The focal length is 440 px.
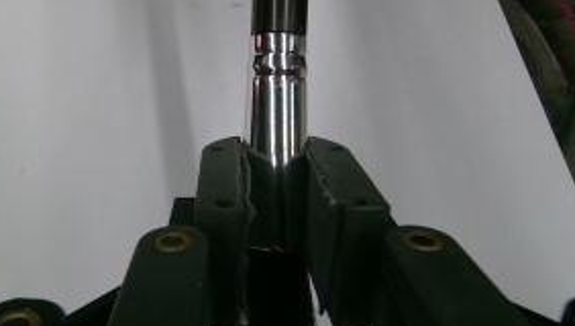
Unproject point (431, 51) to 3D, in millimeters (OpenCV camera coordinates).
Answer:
(63, -49, 206)

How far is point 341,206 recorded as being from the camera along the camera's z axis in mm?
76

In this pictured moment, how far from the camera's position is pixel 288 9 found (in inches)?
3.43

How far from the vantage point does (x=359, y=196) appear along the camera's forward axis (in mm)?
79

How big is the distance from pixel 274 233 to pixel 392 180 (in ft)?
0.33

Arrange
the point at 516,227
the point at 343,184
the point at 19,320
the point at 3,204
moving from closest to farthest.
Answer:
1. the point at 19,320
2. the point at 343,184
3. the point at 3,204
4. the point at 516,227

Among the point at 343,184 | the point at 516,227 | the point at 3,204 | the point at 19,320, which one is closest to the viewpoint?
the point at 19,320

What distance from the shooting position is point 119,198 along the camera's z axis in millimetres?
168

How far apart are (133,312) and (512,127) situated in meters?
0.19

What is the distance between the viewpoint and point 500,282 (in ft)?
0.57

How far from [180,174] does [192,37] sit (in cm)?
6.4

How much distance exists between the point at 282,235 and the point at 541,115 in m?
0.16

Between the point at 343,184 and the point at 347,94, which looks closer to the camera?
the point at 343,184

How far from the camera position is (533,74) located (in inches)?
10.58

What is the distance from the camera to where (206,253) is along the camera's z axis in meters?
0.07

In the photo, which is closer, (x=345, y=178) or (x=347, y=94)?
(x=345, y=178)

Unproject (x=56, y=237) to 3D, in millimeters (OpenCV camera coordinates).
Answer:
(-89, 29, 160)

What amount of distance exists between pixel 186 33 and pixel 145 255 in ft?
0.49

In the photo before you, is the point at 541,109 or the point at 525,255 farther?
the point at 541,109

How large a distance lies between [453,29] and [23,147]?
195mm

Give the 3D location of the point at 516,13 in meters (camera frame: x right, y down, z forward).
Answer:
(0.144, -0.095, 0.297)

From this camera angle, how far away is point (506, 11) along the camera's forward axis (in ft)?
0.97

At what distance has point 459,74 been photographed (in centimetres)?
20.3
